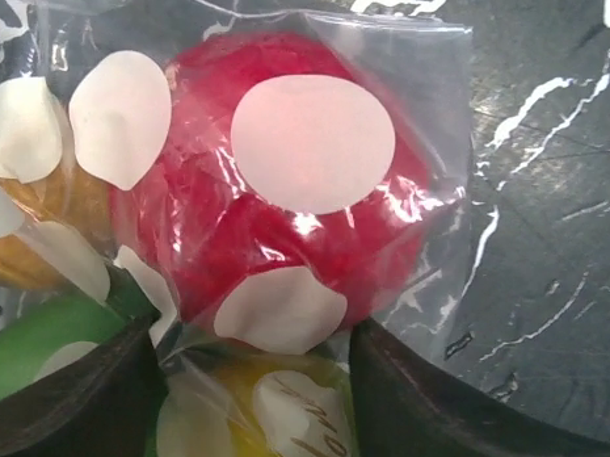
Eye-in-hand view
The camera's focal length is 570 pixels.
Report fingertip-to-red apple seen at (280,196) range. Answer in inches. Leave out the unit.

2.0

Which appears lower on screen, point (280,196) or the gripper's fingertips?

the gripper's fingertips

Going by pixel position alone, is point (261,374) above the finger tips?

no

